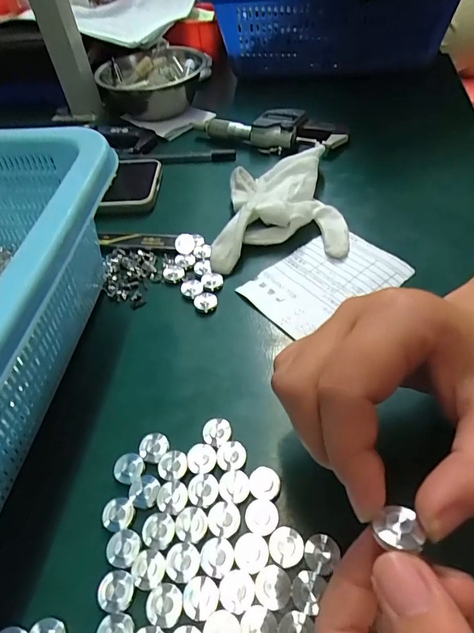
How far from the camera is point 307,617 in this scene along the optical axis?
16.2 centimetres

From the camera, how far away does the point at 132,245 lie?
327 millimetres

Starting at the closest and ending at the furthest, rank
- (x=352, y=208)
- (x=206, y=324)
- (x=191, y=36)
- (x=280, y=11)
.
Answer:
1. (x=206, y=324)
2. (x=352, y=208)
3. (x=280, y=11)
4. (x=191, y=36)

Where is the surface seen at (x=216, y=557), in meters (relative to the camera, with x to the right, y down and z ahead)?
(-0.009, 0.106, 0.179)

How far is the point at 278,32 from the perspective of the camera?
48.0 cm

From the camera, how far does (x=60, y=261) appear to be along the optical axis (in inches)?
10.25

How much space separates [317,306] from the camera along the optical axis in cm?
27.0

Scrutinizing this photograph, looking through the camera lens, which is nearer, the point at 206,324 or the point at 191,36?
the point at 206,324

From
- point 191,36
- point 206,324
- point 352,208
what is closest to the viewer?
point 206,324

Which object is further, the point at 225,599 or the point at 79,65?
the point at 79,65

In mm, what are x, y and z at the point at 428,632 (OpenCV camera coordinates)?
(47, 78, 101)

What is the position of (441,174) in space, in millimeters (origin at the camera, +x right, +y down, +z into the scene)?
(183, -126, 362)

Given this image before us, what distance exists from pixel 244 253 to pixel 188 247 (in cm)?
4.4

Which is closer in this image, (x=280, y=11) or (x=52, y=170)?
(x=52, y=170)

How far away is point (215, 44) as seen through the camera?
57.7 centimetres

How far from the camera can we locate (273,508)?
0.19 metres

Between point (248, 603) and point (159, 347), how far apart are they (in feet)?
0.49

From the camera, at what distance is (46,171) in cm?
26.1

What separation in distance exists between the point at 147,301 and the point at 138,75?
33.9 cm

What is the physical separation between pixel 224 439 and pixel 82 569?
3.39 inches

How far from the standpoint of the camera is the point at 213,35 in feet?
1.86

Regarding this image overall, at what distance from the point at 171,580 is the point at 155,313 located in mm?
162

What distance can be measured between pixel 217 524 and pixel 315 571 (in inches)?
1.83
